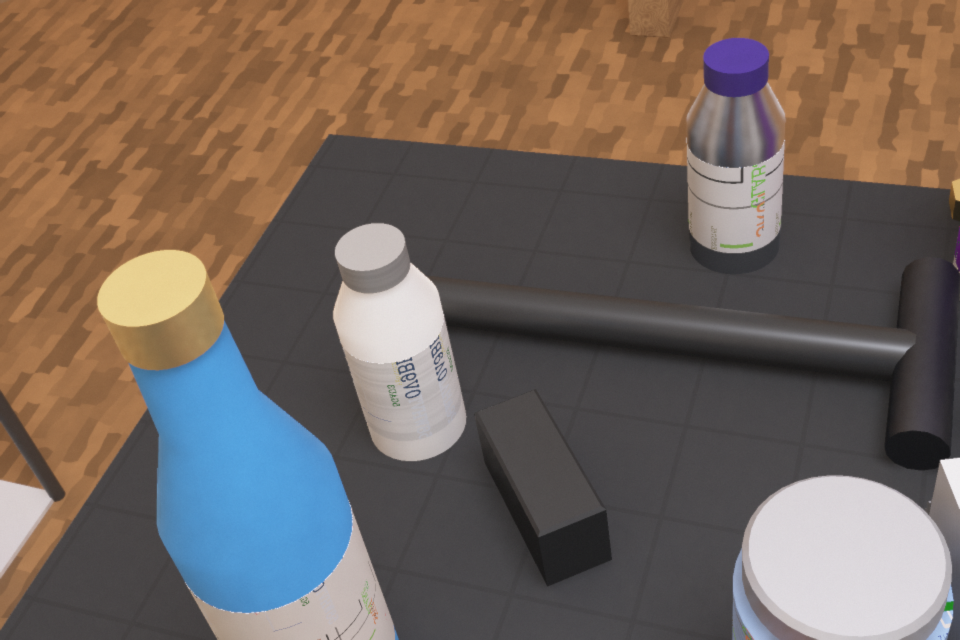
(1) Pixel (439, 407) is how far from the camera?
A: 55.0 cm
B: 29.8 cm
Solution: A: 55.0 cm
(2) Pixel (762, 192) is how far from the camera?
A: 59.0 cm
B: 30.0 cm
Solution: A: 59.0 cm
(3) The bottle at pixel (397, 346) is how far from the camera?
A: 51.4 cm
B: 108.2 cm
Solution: A: 51.4 cm
